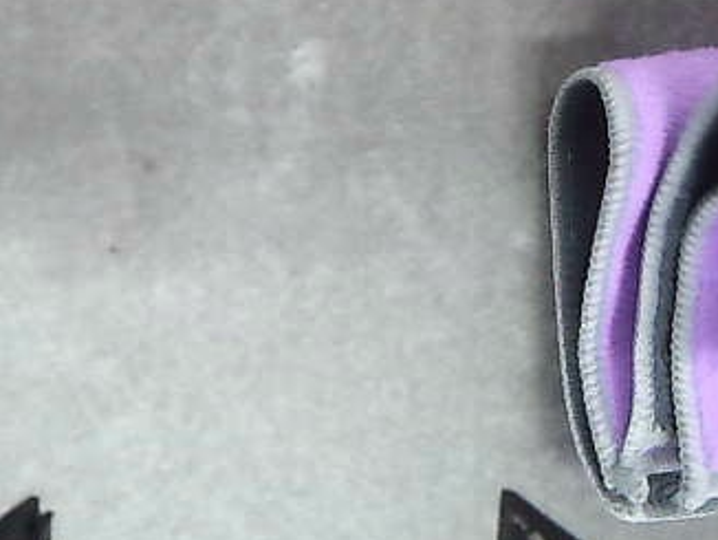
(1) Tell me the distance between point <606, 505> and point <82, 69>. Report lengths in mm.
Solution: around 171 mm
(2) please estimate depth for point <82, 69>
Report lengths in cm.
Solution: around 21.2 cm
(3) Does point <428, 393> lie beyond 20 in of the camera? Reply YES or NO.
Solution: NO
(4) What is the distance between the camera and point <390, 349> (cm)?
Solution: around 24.6 cm
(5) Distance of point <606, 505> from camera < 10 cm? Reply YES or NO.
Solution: NO
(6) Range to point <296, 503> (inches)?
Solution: around 9.4 in
